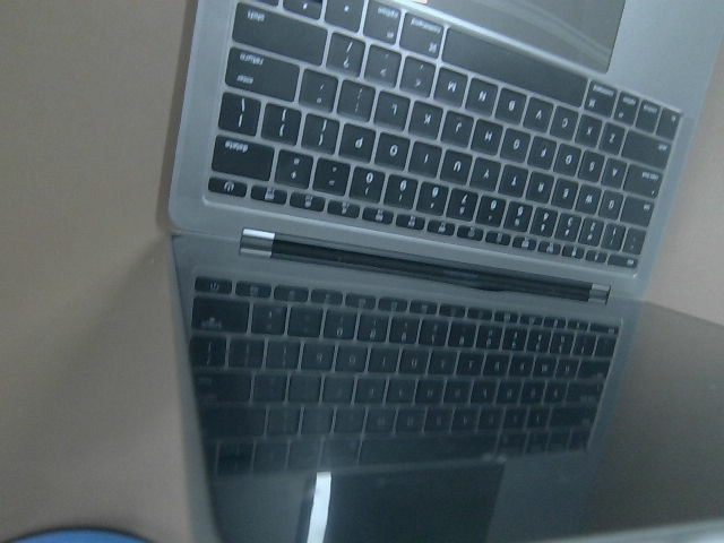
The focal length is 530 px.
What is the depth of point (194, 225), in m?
0.24
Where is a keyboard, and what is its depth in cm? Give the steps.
Position in the image: (430, 148)
Opposite edges: (426, 235), (462, 29)
Apparent size = sqrt((462 - 426)**2 + (235 - 29)**2) = 209 px
True size ~ 10.4 cm
Depth = focal length * true size / apparent size = 530 * 10.4 / 209 = 26.4 cm
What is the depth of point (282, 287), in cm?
20.9
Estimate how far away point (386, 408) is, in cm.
15.5
